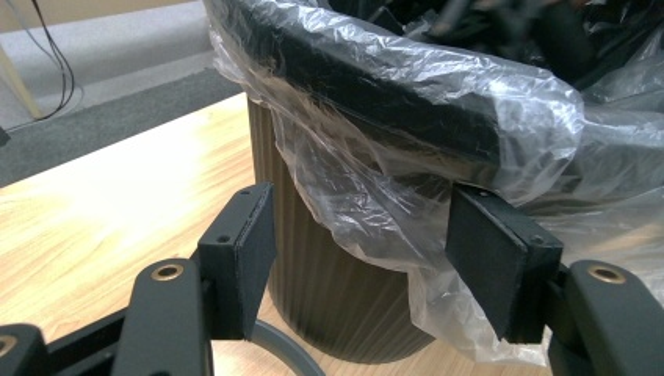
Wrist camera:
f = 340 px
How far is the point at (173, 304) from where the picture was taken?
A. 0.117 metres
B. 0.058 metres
B. 0.058 metres
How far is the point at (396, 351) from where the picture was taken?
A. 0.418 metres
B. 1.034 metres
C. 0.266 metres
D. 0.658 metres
C. 0.266 metres
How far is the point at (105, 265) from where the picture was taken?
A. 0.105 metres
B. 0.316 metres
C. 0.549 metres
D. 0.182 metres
B. 0.316 metres
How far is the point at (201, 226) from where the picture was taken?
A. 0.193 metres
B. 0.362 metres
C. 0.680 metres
B. 0.362 metres
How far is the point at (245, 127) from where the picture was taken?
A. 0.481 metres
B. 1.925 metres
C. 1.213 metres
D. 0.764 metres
A. 0.481 metres
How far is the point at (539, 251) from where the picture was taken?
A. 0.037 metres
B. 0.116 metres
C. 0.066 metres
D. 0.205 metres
C. 0.066 metres
